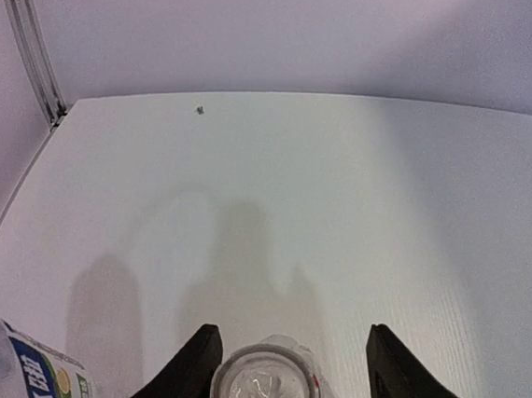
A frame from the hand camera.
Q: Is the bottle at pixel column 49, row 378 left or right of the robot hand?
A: Left.
